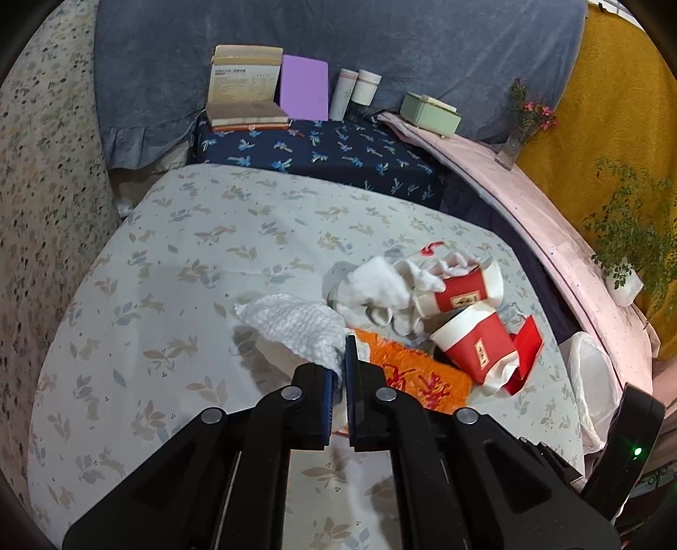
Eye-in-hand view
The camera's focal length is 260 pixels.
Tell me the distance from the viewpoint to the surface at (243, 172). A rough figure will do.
15in
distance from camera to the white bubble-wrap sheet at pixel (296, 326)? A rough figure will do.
5in
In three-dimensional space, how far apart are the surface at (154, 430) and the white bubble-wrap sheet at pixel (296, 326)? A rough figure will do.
6in
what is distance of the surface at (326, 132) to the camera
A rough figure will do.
26in
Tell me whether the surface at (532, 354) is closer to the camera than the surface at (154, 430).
no
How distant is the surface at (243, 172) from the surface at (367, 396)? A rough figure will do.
16in
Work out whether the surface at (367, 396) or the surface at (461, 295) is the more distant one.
the surface at (461, 295)
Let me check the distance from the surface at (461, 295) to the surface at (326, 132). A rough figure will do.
25in
